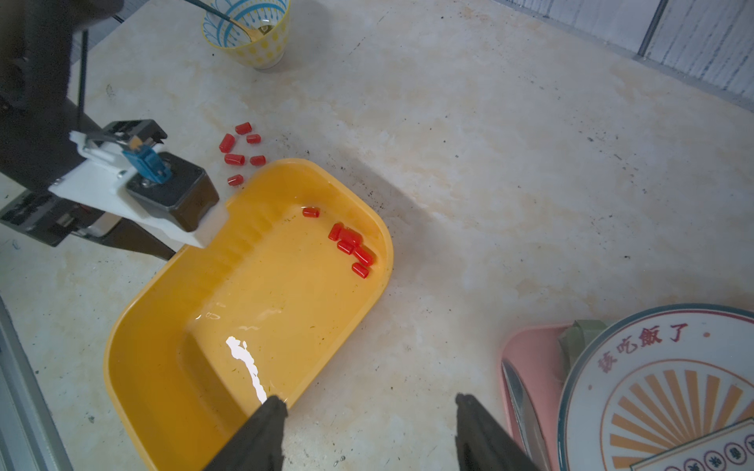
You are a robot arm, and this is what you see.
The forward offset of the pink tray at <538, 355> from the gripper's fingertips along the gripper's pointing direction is 104 mm.
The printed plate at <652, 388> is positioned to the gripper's right.
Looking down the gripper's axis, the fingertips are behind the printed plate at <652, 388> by 73 mm.
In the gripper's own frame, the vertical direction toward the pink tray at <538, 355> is down.
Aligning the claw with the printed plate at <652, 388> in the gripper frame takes 210 mm right and 87 mm down.
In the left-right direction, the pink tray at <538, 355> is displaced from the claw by 142 mm right.
